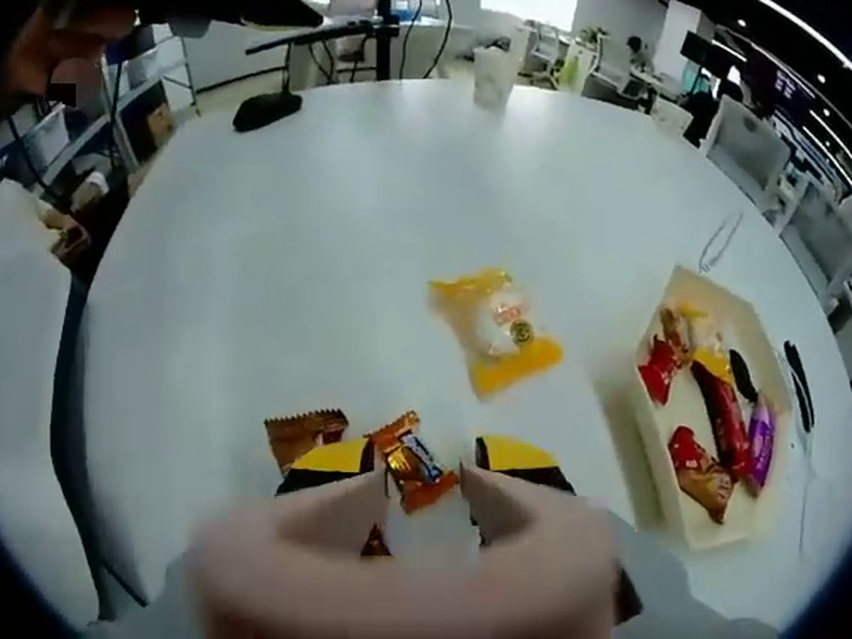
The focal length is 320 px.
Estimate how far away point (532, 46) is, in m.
2.996
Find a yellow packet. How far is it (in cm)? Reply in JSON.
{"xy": [484, 307], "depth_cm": 16.0}
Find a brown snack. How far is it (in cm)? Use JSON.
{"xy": [292, 437], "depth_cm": 12.0}
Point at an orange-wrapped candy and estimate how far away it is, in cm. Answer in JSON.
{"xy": [422, 481], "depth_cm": 11.9}
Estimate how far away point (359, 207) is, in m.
0.228
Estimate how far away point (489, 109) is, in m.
0.385
